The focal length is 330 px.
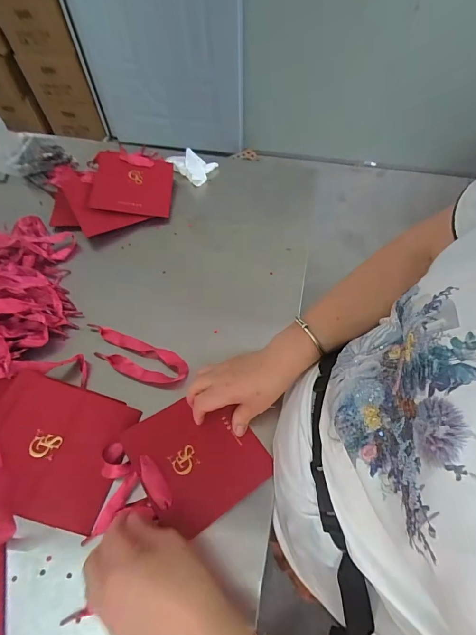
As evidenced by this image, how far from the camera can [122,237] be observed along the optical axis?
60.8 cm

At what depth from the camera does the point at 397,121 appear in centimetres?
49.2

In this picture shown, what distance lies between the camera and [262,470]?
400 millimetres

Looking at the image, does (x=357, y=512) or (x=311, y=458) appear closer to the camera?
(x=357, y=512)

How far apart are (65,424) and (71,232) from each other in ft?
1.16

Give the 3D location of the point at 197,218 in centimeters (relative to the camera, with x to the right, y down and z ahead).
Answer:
(-7.7, -18.8, 62.7)

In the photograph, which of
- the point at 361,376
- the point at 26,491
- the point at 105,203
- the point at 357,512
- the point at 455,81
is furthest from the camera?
the point at 105,203

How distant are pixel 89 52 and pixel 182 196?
62.52 inches

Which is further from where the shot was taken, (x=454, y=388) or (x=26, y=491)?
(x=26, y=491)

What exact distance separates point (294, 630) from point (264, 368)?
87.0 cm

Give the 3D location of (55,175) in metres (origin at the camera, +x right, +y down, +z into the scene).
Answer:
(-0.372, -0.291, 0.674)

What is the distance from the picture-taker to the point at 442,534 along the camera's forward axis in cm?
16.8

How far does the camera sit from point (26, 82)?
1.85 meters

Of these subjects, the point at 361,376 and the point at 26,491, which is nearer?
the point at 361,376

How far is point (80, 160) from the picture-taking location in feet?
2.36

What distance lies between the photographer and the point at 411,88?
42.9 cm

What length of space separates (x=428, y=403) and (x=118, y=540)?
0.899 feet

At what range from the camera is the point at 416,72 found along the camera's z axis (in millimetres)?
404

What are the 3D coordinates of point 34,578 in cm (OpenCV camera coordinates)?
(-21.1, 27.0, 35.6)

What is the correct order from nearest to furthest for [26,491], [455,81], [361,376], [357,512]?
[357,512], [361,376], [26,491], [455,81]

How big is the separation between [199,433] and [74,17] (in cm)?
197.7

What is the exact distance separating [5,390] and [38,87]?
2.20 meters

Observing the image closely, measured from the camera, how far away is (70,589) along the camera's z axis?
1.152 ft
